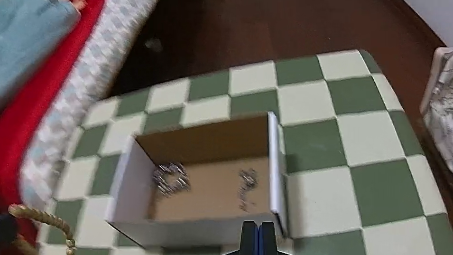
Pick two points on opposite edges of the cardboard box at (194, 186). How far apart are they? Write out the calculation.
Real size ~ 13.7 cm
Opposite edges: (185, 127), (203, 245)
Size in pixels = sqrt((203 - 185)**2 + (245 - 127)**2) = 119 px
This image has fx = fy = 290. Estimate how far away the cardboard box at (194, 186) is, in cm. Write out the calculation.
Depth = focal length * real size / size in pixels = 290 * 13.7 / 119 = 33.4 cm
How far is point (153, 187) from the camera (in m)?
0.37
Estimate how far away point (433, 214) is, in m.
0.28
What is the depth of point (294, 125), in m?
0.39
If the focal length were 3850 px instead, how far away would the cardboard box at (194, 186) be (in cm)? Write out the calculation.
Depth = focal length * real size / size in pixels = 3850 * 13.7 / 119 = 443.2 cm
